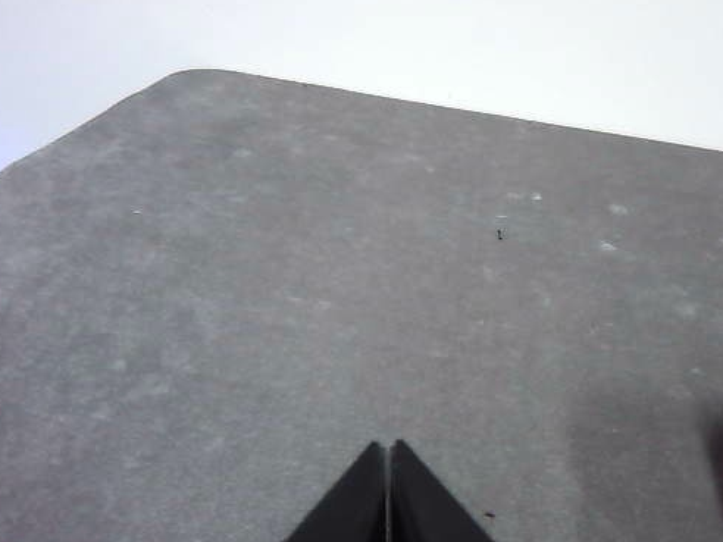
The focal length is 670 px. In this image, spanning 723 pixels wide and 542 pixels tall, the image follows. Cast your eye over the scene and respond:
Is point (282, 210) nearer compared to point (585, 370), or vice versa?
point (585, 370)

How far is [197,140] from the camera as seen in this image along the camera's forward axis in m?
0.58

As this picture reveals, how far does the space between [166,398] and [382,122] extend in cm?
43.9

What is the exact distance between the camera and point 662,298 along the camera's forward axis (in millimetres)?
426

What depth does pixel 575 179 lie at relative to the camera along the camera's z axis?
23.42 inches

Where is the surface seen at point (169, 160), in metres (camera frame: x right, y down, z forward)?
(-0.150, -0.086, 0.538)

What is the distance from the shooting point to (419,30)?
70.2 cm

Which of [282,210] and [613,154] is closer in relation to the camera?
[282,210]

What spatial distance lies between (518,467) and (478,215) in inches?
10.17

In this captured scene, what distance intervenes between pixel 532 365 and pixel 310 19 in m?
0.50

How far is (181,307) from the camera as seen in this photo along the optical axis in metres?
0.37

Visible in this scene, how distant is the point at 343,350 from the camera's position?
350 mm

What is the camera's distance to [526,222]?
0.51 meters

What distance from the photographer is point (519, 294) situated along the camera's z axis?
1.364 ft

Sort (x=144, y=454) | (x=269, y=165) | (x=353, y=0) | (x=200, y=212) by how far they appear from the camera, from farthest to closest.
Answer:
(x=353, y=0) → (x=269, y=165) → (x=200, y=212) → (x=144, y=454)

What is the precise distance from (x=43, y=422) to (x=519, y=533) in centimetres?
20.3

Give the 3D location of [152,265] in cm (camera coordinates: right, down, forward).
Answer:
(-12.3, -0.3, 40.3)

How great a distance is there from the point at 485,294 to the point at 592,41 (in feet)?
1.29

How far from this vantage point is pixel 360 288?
40.3 cm

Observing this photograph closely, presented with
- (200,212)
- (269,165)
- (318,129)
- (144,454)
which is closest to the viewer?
(144,454)

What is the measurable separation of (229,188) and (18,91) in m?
0.46

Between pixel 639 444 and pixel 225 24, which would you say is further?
pixel 225 24

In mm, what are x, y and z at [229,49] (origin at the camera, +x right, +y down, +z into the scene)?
(-142, -241, 749)
